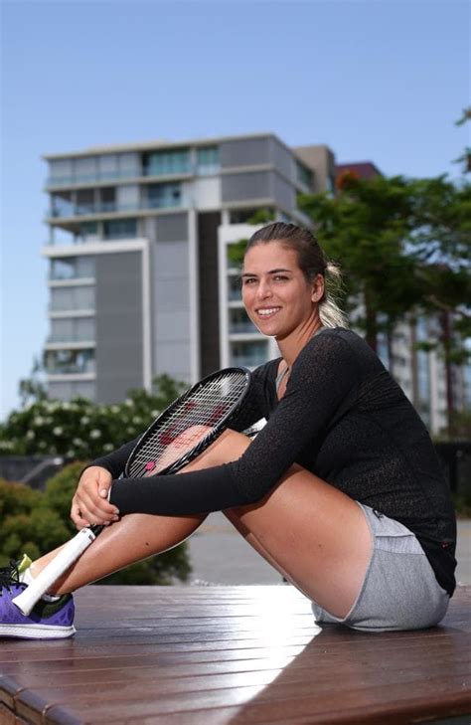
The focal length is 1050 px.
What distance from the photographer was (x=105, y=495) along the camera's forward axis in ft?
9.09

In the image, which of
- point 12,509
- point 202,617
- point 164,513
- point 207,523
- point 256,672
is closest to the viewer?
point 256,672

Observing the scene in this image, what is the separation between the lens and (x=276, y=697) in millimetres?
1990

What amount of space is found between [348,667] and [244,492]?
52 cm

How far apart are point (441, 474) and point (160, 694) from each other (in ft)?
3.86

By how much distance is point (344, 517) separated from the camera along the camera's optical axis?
8.87 feet

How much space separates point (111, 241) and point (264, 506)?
7136 centimetres

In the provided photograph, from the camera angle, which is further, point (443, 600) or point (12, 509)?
point (12, 509)

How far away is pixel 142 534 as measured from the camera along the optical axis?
108 inches

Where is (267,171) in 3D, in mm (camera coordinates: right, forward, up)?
(2105, 68750, 12434)

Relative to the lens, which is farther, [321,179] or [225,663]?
[321,179]

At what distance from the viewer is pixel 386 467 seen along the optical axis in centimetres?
281

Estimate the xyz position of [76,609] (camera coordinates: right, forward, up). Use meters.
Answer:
(-0.54, 3.57, -0.83)

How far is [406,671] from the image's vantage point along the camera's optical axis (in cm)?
226

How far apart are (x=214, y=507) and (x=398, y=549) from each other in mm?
497

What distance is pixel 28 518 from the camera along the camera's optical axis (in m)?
7.11

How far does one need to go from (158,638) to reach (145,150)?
7263cm

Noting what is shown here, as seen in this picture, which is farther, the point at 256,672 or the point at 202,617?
the point at 202,617

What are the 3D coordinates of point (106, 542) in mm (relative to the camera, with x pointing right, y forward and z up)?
(-338, 2768, -472)

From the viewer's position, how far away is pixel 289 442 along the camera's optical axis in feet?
8.73

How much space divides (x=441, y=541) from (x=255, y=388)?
855mm

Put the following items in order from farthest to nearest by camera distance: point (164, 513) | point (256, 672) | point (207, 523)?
1. point (207, 523)
2. point (164, 513)
3. point (256, 672)

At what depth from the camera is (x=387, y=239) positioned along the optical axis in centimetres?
1673
